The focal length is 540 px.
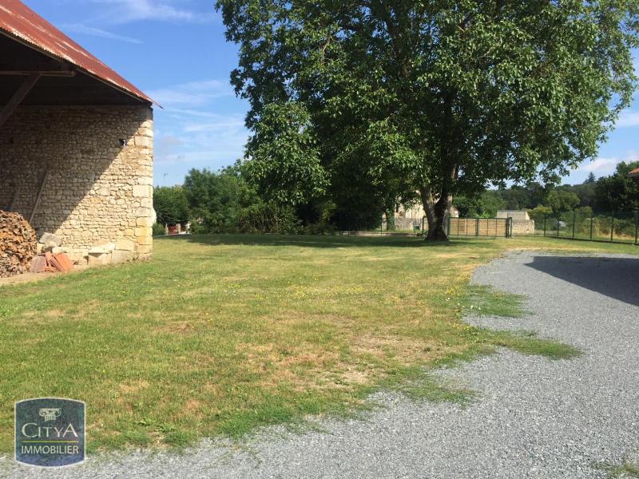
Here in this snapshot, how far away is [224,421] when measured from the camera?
13.3 ft

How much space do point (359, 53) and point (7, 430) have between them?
2107 cm

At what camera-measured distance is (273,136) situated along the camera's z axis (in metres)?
21.6

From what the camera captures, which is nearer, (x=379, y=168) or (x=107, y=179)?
(x=107, y=179)

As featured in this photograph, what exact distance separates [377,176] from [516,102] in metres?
5.73

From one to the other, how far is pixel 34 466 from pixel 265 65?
76.8 ft

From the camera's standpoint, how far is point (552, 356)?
5.84 m

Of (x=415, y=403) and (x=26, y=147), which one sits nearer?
(x=415, y=403)

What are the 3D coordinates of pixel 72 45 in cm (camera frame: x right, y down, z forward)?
(-694, -546, 1522)

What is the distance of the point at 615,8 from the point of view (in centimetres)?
2392

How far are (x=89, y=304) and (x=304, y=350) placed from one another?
4.43 metres

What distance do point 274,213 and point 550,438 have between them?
122ft

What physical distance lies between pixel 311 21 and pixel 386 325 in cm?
1902

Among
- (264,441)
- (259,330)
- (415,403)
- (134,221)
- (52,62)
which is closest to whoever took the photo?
(264,441)

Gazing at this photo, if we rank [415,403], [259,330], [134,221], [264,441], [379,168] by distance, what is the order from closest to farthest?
[264,441] → [415,403] → [259,330] → [134,221] → [379,168]

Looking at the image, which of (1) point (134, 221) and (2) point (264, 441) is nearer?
(2) point (264, 441)

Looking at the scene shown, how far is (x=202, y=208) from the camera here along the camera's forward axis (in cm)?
5353

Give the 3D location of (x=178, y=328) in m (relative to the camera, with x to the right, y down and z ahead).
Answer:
(-1.81, 1.14, 6.95)

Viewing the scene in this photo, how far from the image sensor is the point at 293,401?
4.45 metres

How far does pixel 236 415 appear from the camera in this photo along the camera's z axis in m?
4.13

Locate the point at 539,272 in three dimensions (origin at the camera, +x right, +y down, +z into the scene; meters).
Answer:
(5.42, 0.82, 13.35)

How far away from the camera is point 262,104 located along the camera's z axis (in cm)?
2370

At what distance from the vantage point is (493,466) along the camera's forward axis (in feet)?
11.2
